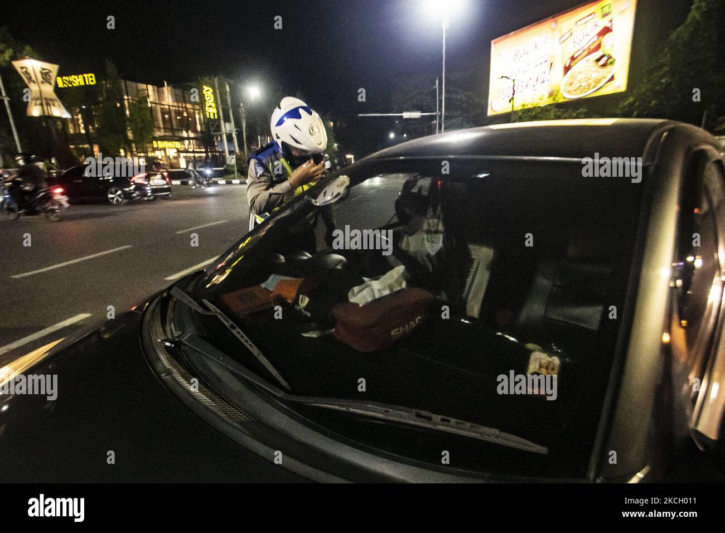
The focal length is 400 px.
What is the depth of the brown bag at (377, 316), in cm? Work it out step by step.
Edge pixels: (334, 323), (435, 299)
Real size ~ 36.0 cm
Size in pixels = sqrt((435 - 334)**2 + (323 - 299)**2) = 104 px
Distance from the camera = focal length * real size / size in pixels = 400 * 36.0 / 104 = 138.5 cm
